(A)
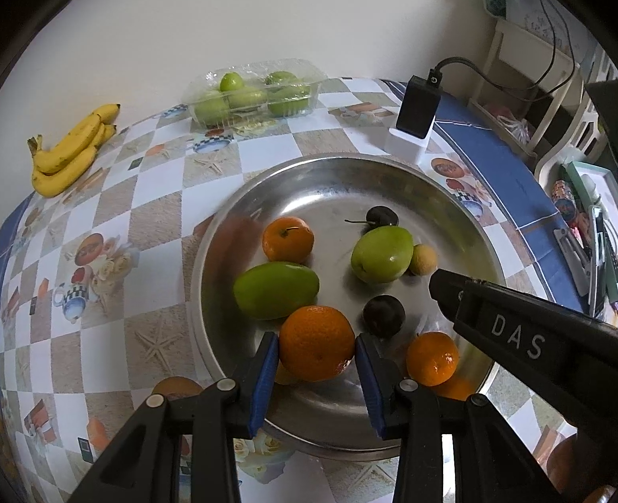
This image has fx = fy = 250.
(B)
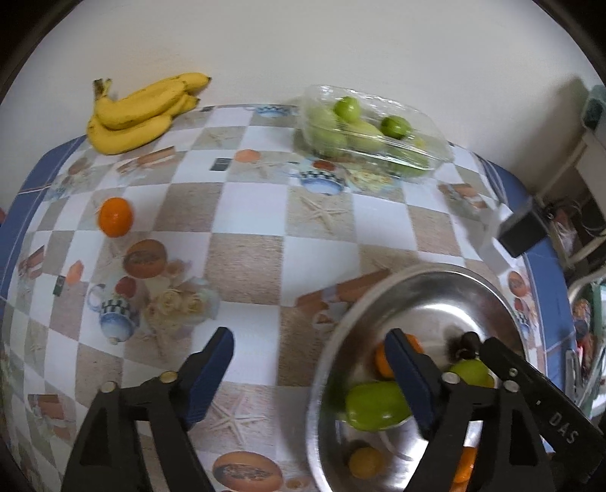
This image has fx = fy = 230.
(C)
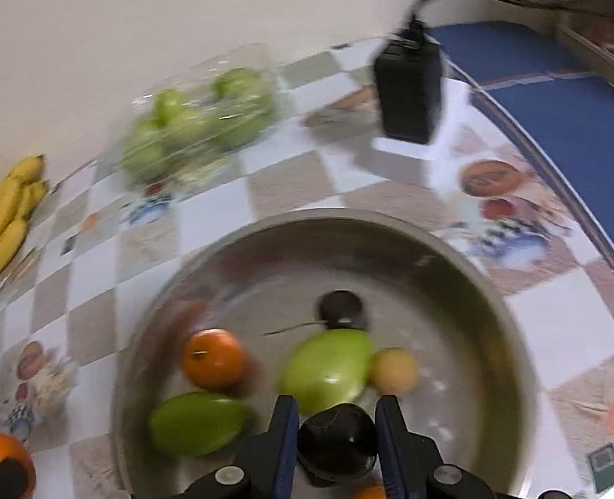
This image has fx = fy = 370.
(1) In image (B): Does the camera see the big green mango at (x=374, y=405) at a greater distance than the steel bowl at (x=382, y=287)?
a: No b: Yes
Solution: a
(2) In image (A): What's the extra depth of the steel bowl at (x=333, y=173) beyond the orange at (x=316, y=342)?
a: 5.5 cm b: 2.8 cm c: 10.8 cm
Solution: c
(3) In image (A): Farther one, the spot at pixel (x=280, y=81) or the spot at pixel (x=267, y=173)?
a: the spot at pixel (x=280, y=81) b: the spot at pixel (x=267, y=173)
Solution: a
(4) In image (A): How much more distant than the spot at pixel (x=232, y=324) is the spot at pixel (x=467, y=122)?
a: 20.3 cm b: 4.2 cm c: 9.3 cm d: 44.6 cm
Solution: a
